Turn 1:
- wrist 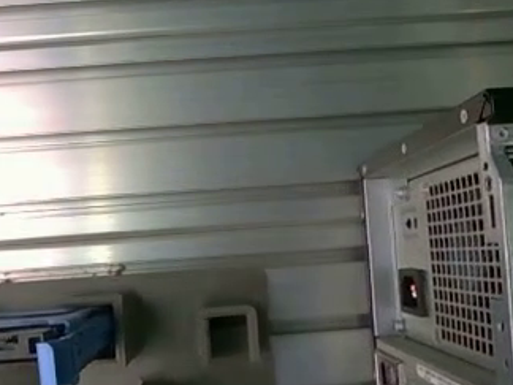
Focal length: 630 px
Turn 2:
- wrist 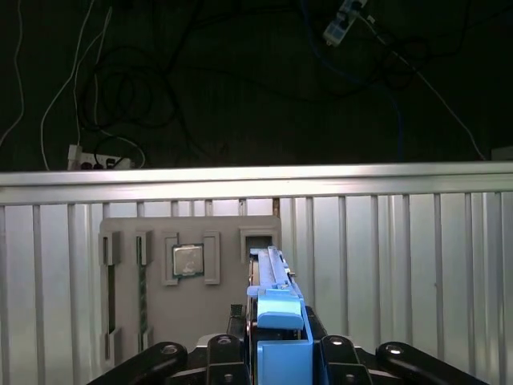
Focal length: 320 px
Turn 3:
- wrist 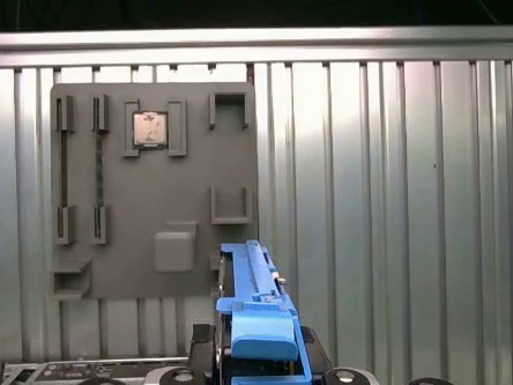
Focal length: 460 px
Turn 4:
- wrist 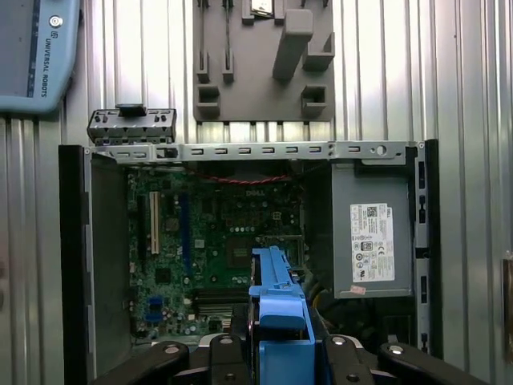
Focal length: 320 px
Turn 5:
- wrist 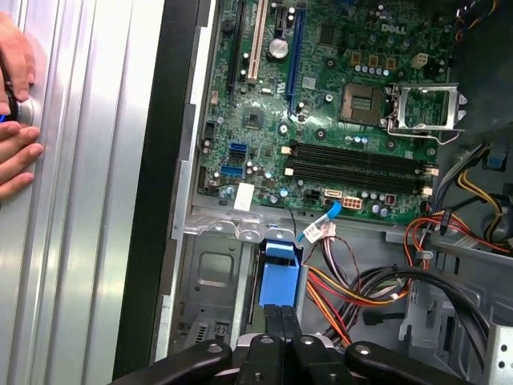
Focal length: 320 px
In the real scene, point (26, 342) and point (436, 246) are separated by 44.3 cm, point to point.
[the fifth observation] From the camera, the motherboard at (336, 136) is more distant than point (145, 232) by 15.9 cm.
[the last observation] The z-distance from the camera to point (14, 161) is 32.5 cm.
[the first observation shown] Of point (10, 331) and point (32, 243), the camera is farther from point (32, 243).
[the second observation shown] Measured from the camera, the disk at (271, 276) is 17.2 cm away.
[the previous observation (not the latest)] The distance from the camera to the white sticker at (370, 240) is 31.5 cm.
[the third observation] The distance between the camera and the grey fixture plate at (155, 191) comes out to 46.0 cm.
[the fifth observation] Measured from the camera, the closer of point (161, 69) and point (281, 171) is point (161, 69).
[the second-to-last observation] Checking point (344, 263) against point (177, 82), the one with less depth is point (344, 263).
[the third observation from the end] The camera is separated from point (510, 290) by 51.0 cm.
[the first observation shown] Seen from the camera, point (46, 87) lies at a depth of 37.0 cm.
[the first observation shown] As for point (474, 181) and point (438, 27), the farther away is point (438, 27).
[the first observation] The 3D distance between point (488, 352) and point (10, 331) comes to 17.4 cm.
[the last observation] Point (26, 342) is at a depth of 34.3 cm.
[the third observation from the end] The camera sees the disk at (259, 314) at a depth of 13.1 cm.
